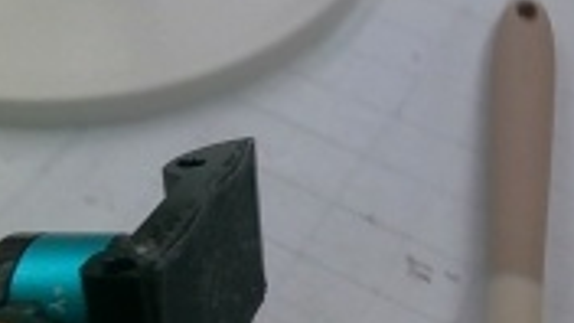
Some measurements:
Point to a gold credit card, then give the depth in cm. This image doesn't seem to have a gold credit card in it.
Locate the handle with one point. (516,265)
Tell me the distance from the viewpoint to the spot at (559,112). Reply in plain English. 23.2 centimeters or so.
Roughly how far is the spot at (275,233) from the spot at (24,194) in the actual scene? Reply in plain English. Around 7.4 centimeters.
